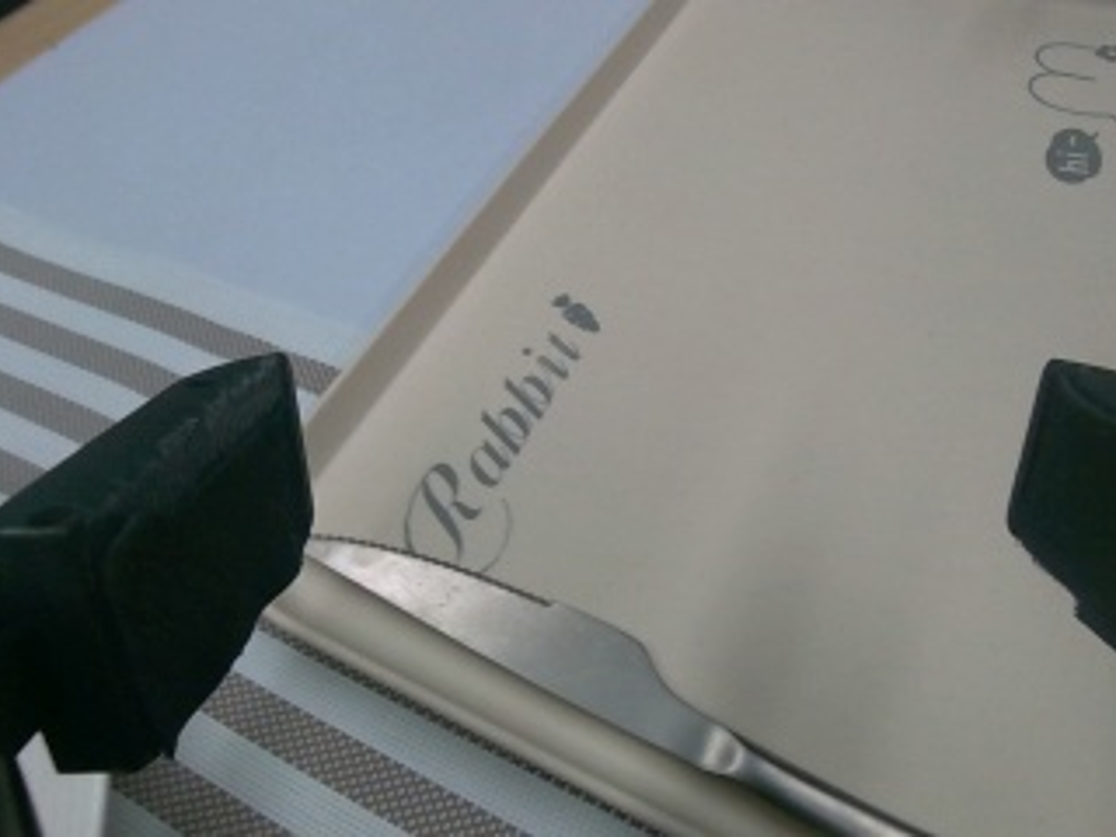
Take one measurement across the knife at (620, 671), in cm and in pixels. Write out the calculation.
Real size ≈ 2.0 cm
Edge pixels: (597, 717), (637, 639)
Size in the image = sqrt((637 - 597)^2 + (717 - 639)^2) = 88 px
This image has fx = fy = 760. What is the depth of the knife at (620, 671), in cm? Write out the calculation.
Depth = focal length * real size / size in the image = 760 * 2.0 / 88 = 17.3 cm
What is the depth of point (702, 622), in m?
0.188
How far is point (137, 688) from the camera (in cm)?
6.1
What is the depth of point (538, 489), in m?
0.212
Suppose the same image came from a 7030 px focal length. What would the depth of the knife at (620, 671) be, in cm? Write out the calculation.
Depth = focal length * real size / size in the image = 7030 * 2.0 / 88 = 159.8 cm
